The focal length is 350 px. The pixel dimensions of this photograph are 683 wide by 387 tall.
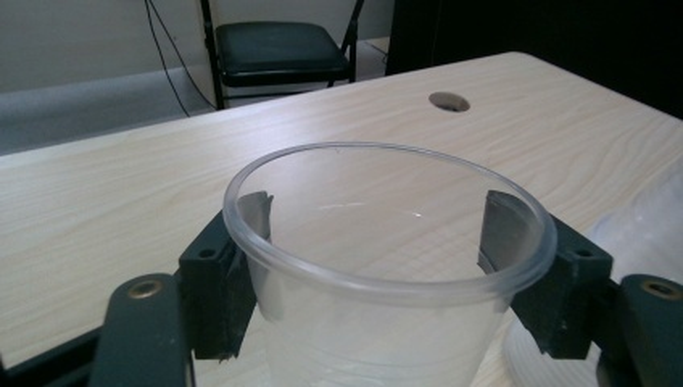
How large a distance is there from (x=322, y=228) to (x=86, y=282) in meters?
0.158

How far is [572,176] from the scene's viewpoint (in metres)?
0.325

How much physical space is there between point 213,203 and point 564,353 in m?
0.233

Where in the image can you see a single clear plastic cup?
(379, 266)

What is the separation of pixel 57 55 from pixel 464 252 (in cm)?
132.1

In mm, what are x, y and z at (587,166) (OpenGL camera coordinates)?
(242, 25, -339)

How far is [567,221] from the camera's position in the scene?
0.916 feet

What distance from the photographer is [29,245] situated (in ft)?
0.712

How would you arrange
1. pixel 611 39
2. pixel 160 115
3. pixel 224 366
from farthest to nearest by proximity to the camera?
pixel 160 115 > pixel 611 39 > pixel 224 366

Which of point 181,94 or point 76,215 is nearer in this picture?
point 76,215

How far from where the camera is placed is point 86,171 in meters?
0.270

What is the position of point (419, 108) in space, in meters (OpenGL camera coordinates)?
(0.090, 0.095, -0.393)

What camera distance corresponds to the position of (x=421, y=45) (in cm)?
136.3

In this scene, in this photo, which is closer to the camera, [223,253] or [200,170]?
[223,253]

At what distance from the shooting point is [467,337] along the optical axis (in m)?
0.070

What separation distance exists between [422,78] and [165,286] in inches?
17.55

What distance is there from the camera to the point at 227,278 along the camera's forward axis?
0.239ft

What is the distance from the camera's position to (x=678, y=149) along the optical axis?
37.9 cm
